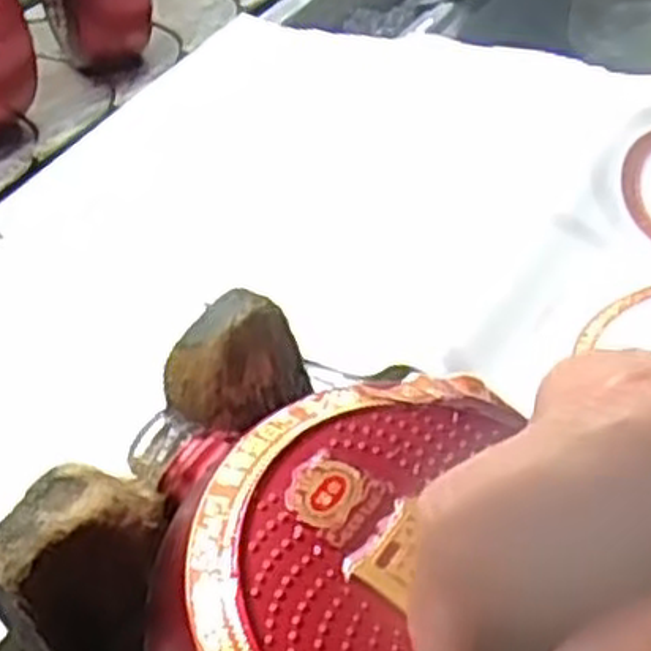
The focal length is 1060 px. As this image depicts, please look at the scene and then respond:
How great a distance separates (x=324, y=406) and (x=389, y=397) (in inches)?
0.79

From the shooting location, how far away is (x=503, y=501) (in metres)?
0.201

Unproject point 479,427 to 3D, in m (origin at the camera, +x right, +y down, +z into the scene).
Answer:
(0.043, 0.028, 0.297)

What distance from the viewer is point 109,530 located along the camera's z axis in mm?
281

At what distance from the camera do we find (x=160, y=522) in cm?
29.5

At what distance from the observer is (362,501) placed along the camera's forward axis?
0.882 ft

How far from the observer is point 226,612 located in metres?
0.241

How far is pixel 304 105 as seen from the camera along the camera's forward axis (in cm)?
76.8

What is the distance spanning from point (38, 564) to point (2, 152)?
456 millimetres

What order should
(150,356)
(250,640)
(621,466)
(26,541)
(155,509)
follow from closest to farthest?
1. (621,466)
2. (250,640)
3. (26,541)
4. (155,509)
5. (150,356)

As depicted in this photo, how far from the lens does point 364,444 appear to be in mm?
284

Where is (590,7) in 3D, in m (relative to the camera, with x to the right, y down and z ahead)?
(0.239, -0.288, 0.959)

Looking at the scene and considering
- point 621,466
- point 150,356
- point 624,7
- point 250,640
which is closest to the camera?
point 621,466

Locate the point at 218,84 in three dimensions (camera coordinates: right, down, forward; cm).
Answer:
(-7.5, -16.9, 73.4)

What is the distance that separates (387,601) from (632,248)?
33.9 cm

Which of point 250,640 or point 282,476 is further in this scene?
point 282,476

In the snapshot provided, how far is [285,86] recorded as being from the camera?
0.761m

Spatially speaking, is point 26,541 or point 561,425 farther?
point 26,541

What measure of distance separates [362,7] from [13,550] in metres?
0.678

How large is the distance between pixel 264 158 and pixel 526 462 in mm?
587

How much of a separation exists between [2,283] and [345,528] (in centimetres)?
33.6

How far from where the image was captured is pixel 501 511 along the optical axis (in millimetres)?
202

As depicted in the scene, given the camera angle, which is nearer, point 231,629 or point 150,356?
point 231,629
